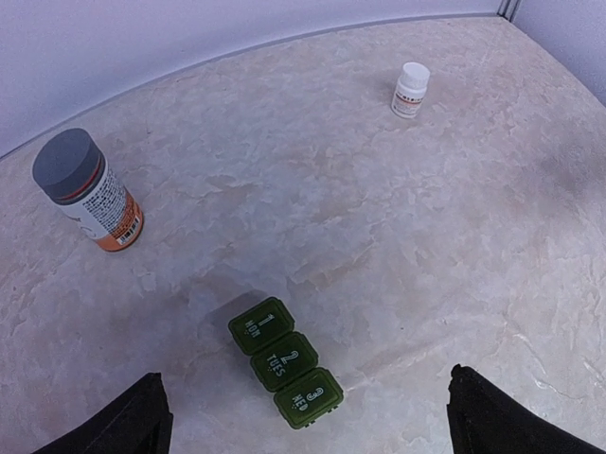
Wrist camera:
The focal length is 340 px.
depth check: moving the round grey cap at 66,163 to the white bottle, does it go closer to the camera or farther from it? farther
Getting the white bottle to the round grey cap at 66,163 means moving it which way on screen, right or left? left
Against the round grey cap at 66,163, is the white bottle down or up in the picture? up
